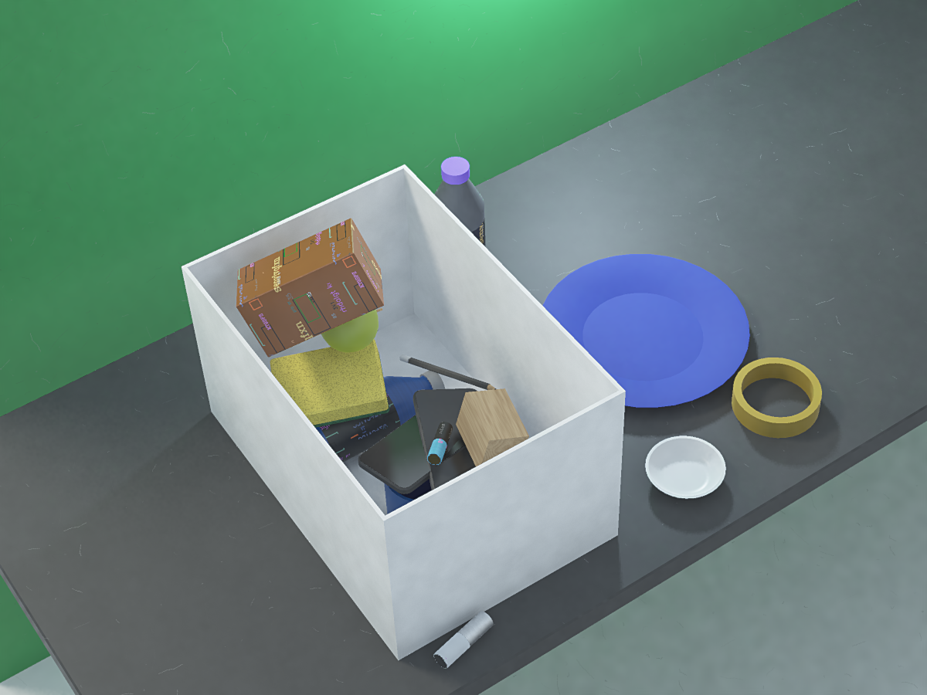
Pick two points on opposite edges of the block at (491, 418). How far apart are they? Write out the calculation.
Physical size ≈ 5.8 cm
Edges: (461, 434), (513, 408)
Apparent size = √((513 − 461)² + (434 − 408)²) = 58 px
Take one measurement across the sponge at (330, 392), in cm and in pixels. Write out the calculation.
Physical size ≈ 7.8 cm
Edges: (322, 348), (337, 422)
Apparent size = √((337 − 322)² + (422 − 348)²) = 76 px
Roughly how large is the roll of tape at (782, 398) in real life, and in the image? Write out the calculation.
Physical size ≈ 9.1 cm
Edges: (733, 390), (820, 405)
Apparent size = √((820 − 733)² + (405 − 390)²) = 88 px
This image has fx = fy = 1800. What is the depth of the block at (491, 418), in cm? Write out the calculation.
Depth = focal length × physical size / apparent size = 1800 × 5.8 / 58 = 180.0 cm
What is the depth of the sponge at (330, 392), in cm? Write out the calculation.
Depth = focal length × physical size / apparent size = 1800 × 7.8 / 76 = 184.7 cm
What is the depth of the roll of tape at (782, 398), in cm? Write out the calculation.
Depth = focal length × physical size / apparent size = 1800 × 9.1 / 88 = 186.1 cm
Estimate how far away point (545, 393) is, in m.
1.799
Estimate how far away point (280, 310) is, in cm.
173.2
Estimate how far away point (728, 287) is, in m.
2.014
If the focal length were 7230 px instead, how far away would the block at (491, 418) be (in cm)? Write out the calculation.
Depth = focal length × physical size / apparent size = 7230 × 5.8 / 58 = 723.0 cm
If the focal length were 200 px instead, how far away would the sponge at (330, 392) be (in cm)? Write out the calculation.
Depth = focal length × physical size / apparent size = 200 × 7.8 / 76 = 20.5 cm
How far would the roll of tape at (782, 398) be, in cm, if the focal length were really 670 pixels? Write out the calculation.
Depth = focal length × physical size / apparent size = 670 × 9.1 / 88 = 69.3 cm
